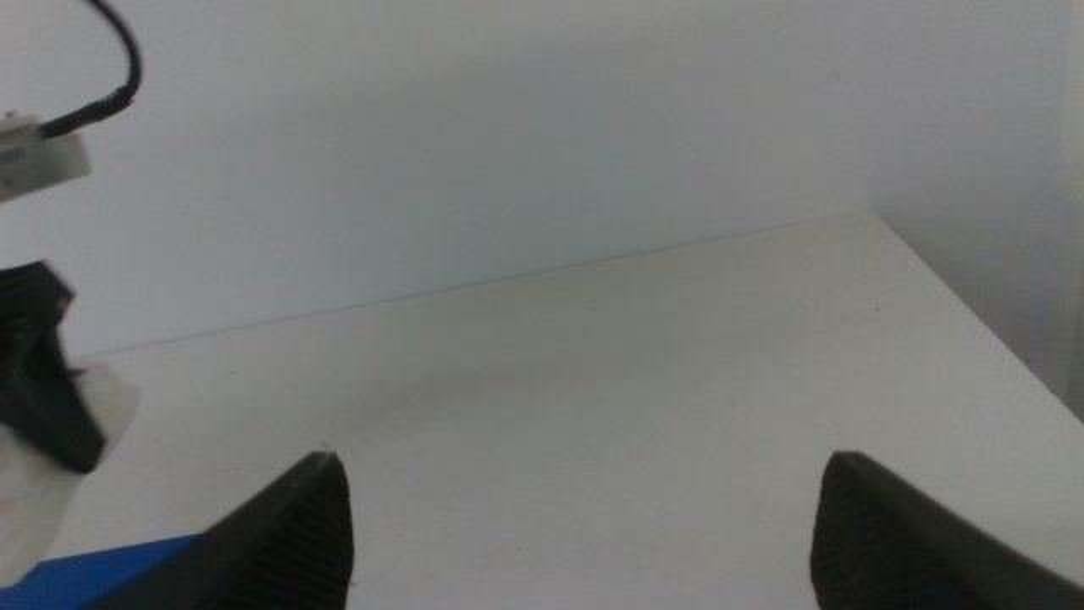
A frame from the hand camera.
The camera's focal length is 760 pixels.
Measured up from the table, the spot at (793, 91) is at 10.8 centimeters.
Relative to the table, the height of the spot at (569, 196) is 6.1 centimeters.
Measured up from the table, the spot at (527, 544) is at 0.0 centimeters.
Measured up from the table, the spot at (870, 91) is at 9.6 centimeters.
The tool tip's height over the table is 17.5 centimeters.
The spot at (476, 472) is 0.0 centimeters above the table.
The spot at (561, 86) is 14.7 centimeters above the table.
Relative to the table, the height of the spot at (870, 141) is 5.7 centimeters.
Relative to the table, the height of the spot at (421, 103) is 15.7 centimeters.
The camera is 25.6 centimeters above the table.
